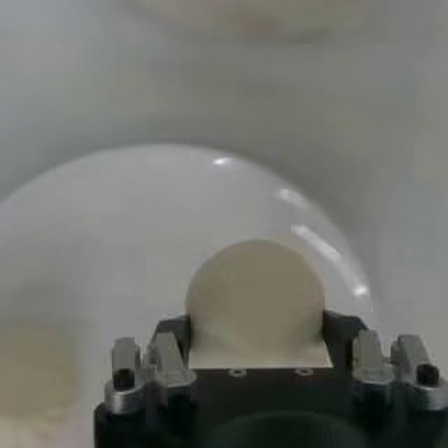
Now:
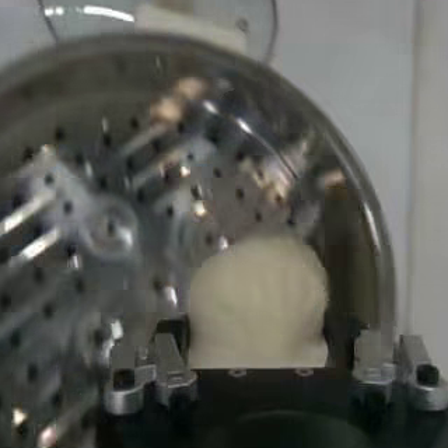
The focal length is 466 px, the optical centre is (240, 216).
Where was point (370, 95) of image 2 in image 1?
out of view
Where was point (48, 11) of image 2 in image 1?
out of view
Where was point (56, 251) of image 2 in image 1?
out of view
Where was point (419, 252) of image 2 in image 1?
out of view
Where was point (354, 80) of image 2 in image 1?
out of view
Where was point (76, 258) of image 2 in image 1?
out of view
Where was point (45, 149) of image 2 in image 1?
out of view
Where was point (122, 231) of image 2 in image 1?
out of view
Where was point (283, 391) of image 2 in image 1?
on the gripper
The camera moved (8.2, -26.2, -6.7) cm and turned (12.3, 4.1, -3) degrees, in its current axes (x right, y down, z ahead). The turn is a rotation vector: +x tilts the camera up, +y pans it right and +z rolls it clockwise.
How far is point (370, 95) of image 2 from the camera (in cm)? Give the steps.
Same point in image 1: out of view, so can't triangulate
Depth ≈ 58.6 cm
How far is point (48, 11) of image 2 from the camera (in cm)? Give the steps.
Same point in image 1: out of view, so can't triangulate
Depth ≈ 49.1 cm
